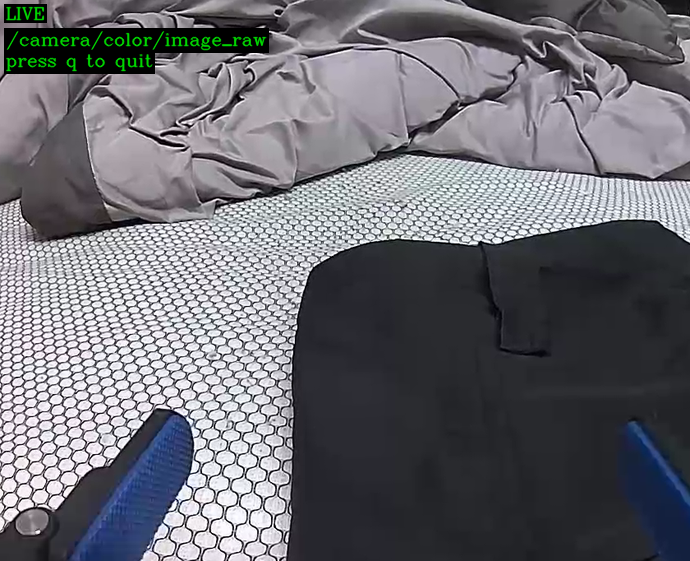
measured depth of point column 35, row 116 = 61.7 cm
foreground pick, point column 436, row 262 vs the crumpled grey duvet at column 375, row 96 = point column 436, row 262
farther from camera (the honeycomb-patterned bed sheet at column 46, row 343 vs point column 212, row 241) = point column 212, row 241
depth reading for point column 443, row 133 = 69.4 cm
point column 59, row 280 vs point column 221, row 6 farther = point column 221, row 6
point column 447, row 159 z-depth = 67.6 cm
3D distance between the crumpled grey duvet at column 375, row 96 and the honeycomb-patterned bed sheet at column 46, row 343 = 53.5 cm
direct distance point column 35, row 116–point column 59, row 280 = 36.2 cm
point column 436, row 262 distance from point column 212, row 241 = 24.8 cm
